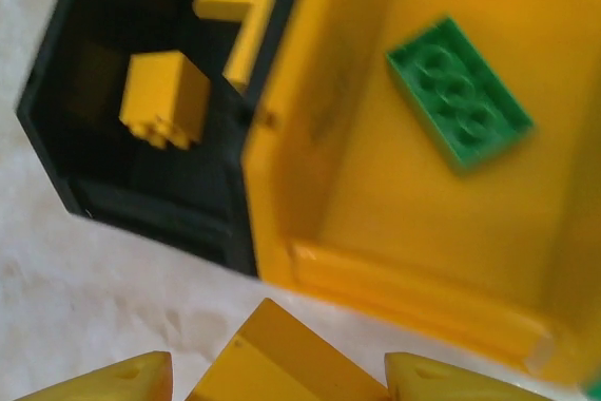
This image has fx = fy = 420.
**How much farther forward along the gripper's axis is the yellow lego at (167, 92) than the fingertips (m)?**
0.151 m or so.

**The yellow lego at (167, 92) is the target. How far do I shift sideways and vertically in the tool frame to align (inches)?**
It's 2.0 in to the left and 1.5 in up.

